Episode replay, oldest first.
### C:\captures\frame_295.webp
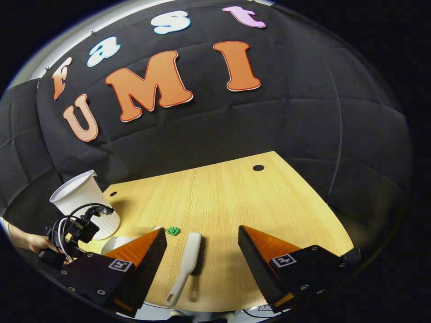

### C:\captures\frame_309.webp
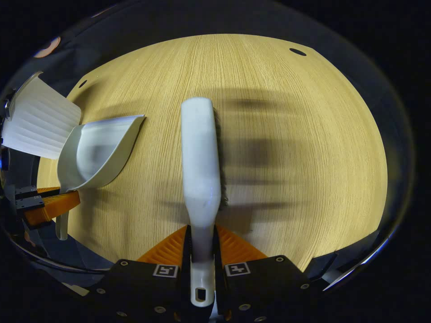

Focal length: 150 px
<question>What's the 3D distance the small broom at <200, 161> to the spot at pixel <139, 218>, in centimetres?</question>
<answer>12.9 centimetres.</answer>
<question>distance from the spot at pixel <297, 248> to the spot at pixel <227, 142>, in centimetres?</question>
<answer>17.8 centimetres.</answer>
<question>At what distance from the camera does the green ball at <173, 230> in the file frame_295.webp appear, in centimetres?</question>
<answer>38.6 centimetres.</answer>
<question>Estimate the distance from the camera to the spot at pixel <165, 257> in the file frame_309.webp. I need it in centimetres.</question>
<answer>7.7 centimetres.</answer>
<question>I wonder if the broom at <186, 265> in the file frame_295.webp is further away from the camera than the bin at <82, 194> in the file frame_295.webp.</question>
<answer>No.</answer>
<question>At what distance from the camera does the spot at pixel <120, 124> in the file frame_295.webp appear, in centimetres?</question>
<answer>63.9 centimetres.</answer>
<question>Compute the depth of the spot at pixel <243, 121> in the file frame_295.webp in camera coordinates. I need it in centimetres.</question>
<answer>71.2 centimetres.</answer>
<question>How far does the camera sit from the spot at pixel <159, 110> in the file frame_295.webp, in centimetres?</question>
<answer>63.6 centimetres.</answer>
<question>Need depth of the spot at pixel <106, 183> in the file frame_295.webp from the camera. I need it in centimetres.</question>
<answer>82.6 centimetres.</answer>
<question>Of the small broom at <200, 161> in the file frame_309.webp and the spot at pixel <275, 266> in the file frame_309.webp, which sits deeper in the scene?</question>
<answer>The small broom at <200, 161> in the file frame_309.webp.</answer>
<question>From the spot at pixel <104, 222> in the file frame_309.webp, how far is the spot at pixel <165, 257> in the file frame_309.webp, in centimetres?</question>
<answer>17.0 centimetres.</answer>
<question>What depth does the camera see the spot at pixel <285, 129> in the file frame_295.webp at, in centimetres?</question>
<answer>74.1 centimetres.</answer>
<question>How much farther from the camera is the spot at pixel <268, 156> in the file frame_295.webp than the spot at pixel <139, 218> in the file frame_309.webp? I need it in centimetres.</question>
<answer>59.9 centimetres.</answer>
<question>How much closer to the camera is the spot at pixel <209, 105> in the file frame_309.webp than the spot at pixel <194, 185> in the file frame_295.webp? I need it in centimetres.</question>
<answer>50.7 centimetres.</answer>
